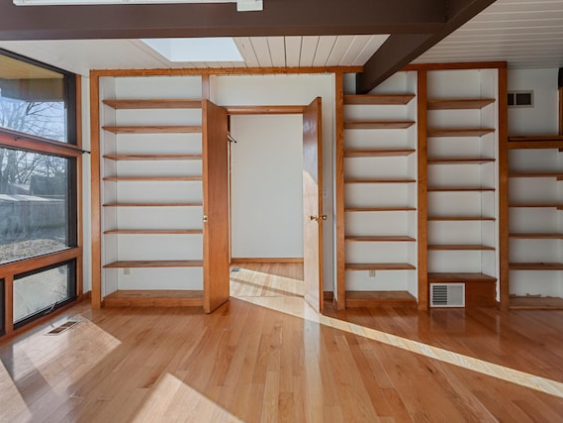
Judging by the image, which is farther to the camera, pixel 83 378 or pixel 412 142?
pixel 412 142

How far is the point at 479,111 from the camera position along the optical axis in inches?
158

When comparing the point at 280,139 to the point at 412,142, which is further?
the point at 280,139

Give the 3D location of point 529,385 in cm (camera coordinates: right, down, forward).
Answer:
(152, 106, 229)

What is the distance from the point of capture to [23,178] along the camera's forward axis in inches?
134

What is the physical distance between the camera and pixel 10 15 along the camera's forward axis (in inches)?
92.3

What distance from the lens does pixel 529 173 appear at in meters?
3.85

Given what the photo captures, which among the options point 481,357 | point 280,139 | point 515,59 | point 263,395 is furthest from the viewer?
point 280,139

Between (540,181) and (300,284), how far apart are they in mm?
2990

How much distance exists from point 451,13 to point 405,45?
0.62 meters

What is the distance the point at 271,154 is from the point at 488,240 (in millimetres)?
3915

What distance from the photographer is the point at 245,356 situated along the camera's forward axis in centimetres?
276

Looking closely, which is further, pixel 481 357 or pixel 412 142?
pixel 412 142

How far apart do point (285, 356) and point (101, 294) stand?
7.60 feet

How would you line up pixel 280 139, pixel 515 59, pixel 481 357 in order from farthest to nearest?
1. pixel 280 139
2. pixel 515 59
3. pixel 481 357

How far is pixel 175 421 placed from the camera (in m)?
1.97

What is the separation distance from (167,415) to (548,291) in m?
4.03

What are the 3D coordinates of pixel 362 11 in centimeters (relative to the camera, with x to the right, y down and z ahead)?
(49, -121, 228)

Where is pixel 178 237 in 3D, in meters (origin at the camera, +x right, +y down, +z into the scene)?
(-1.16, 0.29, 4.29)

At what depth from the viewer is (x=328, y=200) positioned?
4235 millimetres

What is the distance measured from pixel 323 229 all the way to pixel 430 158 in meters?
1.38

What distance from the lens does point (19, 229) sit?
11.2 feet

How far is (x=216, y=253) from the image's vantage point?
3977mm
